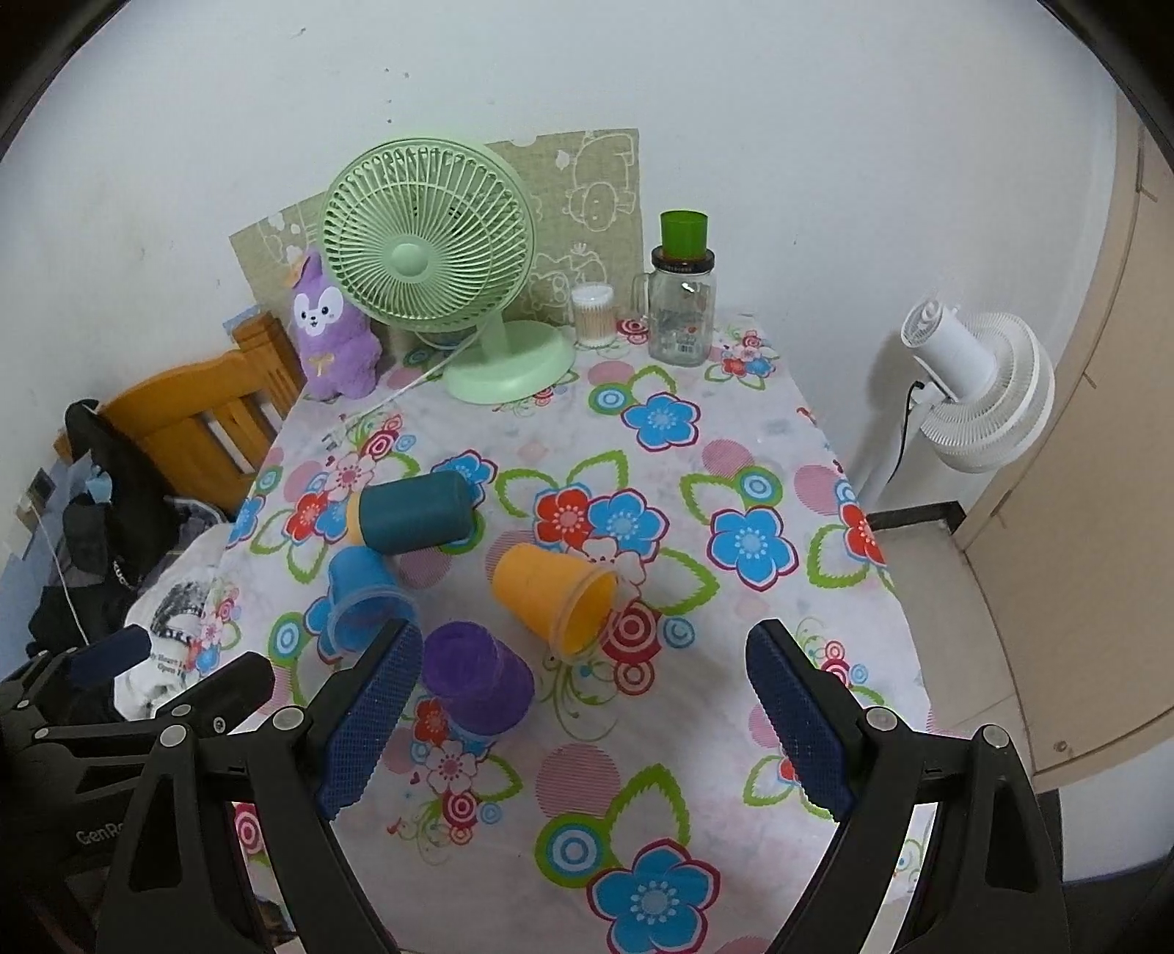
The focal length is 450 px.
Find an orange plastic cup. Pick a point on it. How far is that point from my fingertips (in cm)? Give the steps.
Where the fingertips would meet: pixel (587, 626), depth ≈ 12.9 cm
Orange plastic cup: pixel (553, 594), depth ≈ 29.4 cm
Forward = object depth - fingertip depth = 29.4 - 12.9 = 16.5 cm
Right of the fingertips ≈ -2.1 cm
Down from the fingertips ≈ 2.5 cm
Straight-line distance = sqrt(forward^2 + right^2 + down^2) = sqrt(16.5^2 + (-2.1)^2 + 2.5^2) = 16.8 cm
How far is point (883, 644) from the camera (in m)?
0.300
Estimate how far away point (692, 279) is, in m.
0.452
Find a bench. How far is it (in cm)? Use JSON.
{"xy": [734, 733], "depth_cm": 28.0}
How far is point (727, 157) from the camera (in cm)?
44.5
